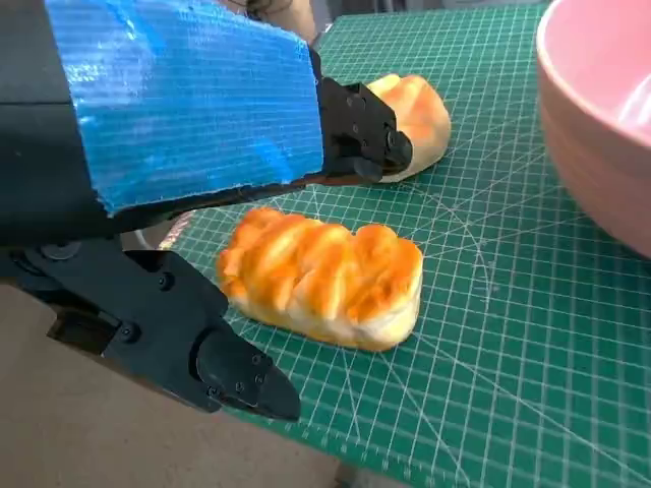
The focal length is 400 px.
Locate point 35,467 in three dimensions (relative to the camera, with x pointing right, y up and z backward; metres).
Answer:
(-0.680, -0.520, -0.931)

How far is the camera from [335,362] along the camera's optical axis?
0.20 m

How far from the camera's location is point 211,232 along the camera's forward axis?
28.5cm

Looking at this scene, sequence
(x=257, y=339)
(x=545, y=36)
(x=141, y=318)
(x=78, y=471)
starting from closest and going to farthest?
(x=141, y=318), (x=545, y=36), (x=257, y=339), (x=78, y=471)

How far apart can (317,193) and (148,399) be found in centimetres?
91.3

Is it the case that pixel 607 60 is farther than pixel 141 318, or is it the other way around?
pixel 607 60

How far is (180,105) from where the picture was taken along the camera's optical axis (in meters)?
0.06

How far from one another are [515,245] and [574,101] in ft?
0.32

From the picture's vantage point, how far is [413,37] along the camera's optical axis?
39.9 cm

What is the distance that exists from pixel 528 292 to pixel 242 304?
0.15 metres

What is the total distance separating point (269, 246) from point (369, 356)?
0.08 meters

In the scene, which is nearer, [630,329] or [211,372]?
[211,372]

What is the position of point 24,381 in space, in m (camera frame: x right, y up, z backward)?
(-0.830, -0.375, -1.095)

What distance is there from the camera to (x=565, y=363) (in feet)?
0.59

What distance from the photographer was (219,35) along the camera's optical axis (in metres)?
0.07

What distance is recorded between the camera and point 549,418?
0.548 ft

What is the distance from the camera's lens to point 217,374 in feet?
0.30
